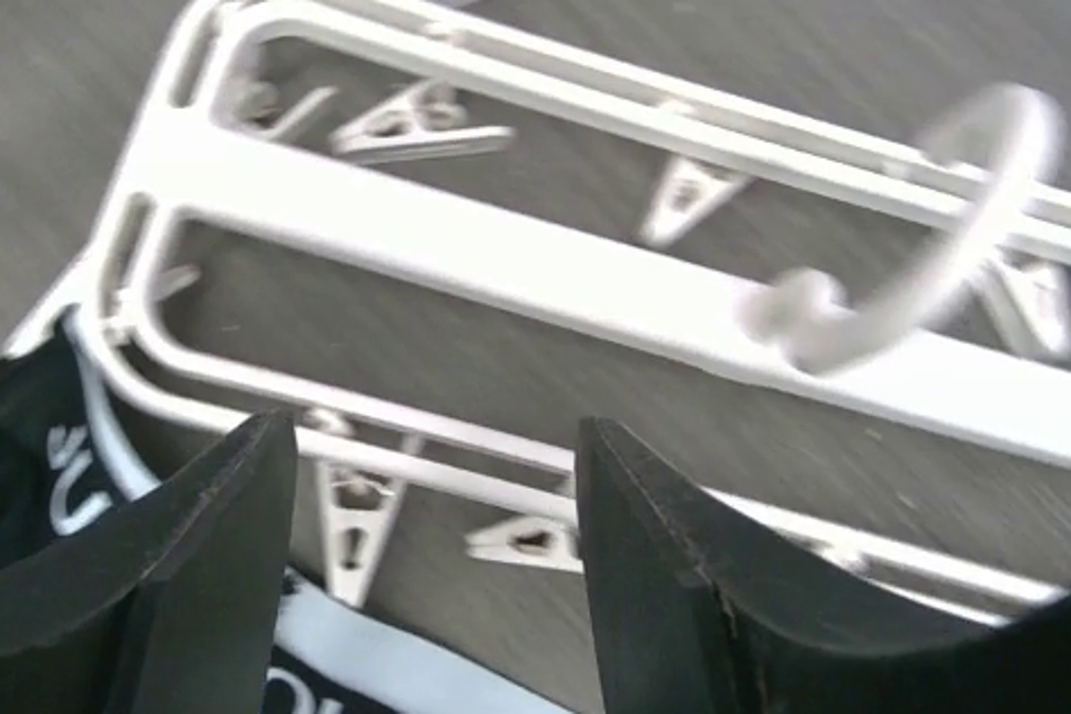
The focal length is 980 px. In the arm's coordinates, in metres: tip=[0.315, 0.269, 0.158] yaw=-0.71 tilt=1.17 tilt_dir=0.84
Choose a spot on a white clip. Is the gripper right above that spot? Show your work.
White clip: pixel (410, 127)
Spot straight below the gripper: (415, 521)
Gap right in the picture: about -0.003 m
Gap up in the picture: about 0.120 m
Picture right, in the arm's axes = (cos(yaw), sin(yaw)) = (cos(-0.71), sin(-0.71)) = (0.758, -0.652)
Picture up, in the arm's axes = (-sin(yaw), cos(yaw)) = (0.652, 0.758)
Move = gap right * picture right + gap up * picture up = -0.003 * (0.758, -0.652) + 0.120 * (0.652, 0.758) = (0.076, 0.093) m
Target = tip + move = (0.315, 0.269) + (0.076, 0.093) = (0.391, 0.362) m
Distance to move = sqrt(0.076^2 + 0.093^2) = 0.120 m
Lined up (within 0.02 m)? 0.120 >= 0.02, so no
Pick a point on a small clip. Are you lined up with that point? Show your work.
Small clip: pixel (1022, 285)
Spot straight below the gripper: (415, 521)
Gap right in the picture: about 0.185 m
Gap up in the picture: about 0.070 m
Picture right, in the arm's axes = (cos(yaw), sin(yaw)) = (cos(-0.71), sin(-0.71)) = (0.758, -0.652)
Picture up, in the arm's axes = (-sin(yaw), cos(yaw)) = (0.652, 0.758)
Move = gap right * picture right + gap up * picture up = 0.185 * (0.758, -0.652) + 0.070 * (0.652, 0.758) = (0.186, -0.068) m
Target = tip + move = (0.315, 0.269) + (0.186, -0.068) = (0.501, 0.201) m
Distance to move = sqrt(0.186^2 + (-0.068)^2) = 0.198 m
Lined up (within 0.02 m)? 0.198 >= 0.02, so no
